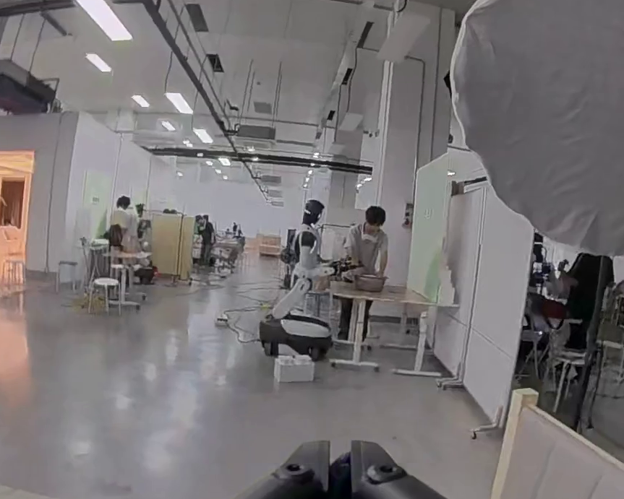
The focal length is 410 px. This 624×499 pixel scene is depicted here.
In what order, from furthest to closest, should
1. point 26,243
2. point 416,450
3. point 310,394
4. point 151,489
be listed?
1. point 26,243
2. point 310,394
3. point 416,450
4. point 151,489

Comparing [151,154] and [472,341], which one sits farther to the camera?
[151,154]

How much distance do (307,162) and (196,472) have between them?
5.531 m

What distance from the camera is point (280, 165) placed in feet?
22.270

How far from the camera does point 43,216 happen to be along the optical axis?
5.910m

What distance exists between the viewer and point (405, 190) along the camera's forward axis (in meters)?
5.797

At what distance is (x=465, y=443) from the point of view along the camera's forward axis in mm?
2287

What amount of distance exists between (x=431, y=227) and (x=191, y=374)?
8.869 ft

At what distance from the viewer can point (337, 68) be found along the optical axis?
6829 mm

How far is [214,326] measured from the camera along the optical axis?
490.6cm

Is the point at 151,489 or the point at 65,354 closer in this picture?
the point at 151,489

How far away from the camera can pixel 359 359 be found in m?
3.852

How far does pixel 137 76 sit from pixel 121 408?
5.890m

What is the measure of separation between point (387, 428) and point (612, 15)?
255.8 cm

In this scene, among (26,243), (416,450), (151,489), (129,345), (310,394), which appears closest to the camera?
(151,489)

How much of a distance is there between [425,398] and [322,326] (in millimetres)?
1304

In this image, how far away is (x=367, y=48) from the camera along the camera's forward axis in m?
6.418

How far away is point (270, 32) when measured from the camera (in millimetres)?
6653

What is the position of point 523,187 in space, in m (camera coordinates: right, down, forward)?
(0.506, -0.157, 0.903)

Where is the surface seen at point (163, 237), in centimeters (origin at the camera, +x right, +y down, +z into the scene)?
(-237.9, -21.8, 636.6)

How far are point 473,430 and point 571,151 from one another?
2195 mm

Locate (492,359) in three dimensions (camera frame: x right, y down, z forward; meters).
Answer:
(1.303, 0.792, 2.719)

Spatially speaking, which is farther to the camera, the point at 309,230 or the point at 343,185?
the point at 343,185
